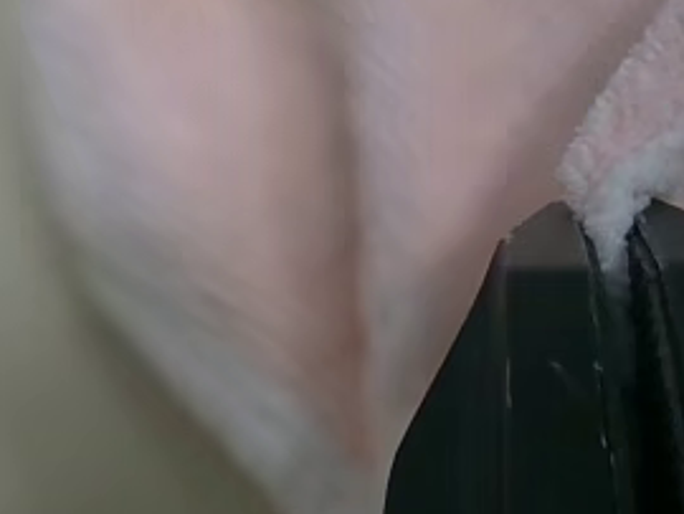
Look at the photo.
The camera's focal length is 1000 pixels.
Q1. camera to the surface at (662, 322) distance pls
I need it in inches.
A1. Roughly 2.7 in from the viewpoint.

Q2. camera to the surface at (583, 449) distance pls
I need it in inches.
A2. Roughly 2.5 in from the viewpoint.

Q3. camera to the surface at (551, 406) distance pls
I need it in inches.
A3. Roughly 2.6 in from the viewpoint.

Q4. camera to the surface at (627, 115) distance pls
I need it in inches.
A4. Roughly 3.4 in from the viewpoint.

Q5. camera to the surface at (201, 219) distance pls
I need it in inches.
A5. Roughly 5.6 in from the viewpoint.

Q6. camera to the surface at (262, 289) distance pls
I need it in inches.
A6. Roughly 5.2 in from the viewpoint.

